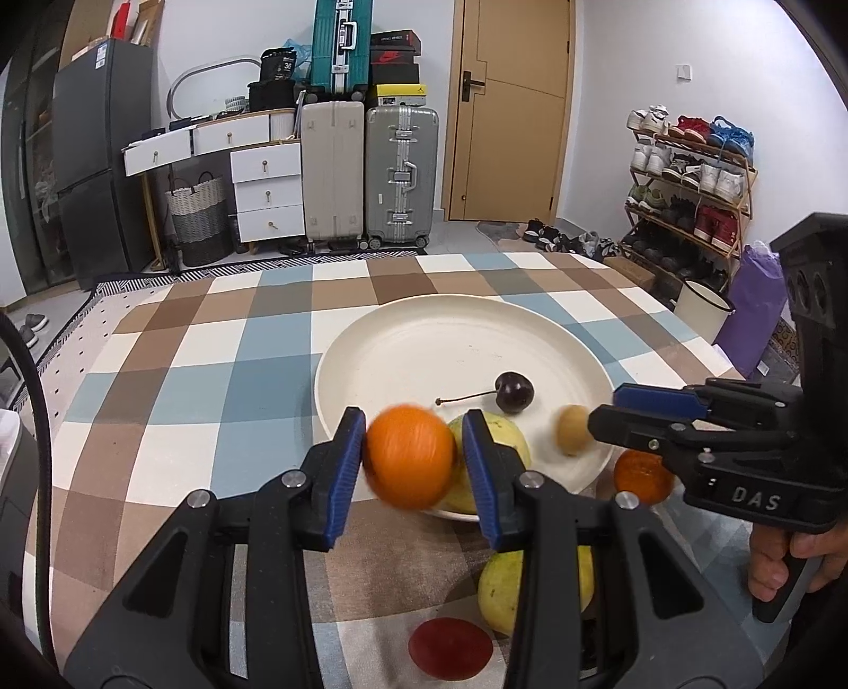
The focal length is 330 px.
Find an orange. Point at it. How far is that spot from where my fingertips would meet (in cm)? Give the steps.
Where the fingertips would meet: at (414, 416), depth ≈ 13.1 cm
Orange: at (407, 458), depth ≈ 9.5 cm
Ahead = object depth − fingertip depth = 9.5 − 13.1 = -3.6 cm
Right of the fingertips ≈ -0.2 cm
Down from the fingertips ≈ 0.4 cm
Distance = √(ahead² + right² + down²) = √((-3.6)² + (-0.2)² + 0.4²) = 3.6 cm
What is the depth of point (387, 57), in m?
1.191
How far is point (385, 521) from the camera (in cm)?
14.2
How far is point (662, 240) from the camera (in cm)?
125.8
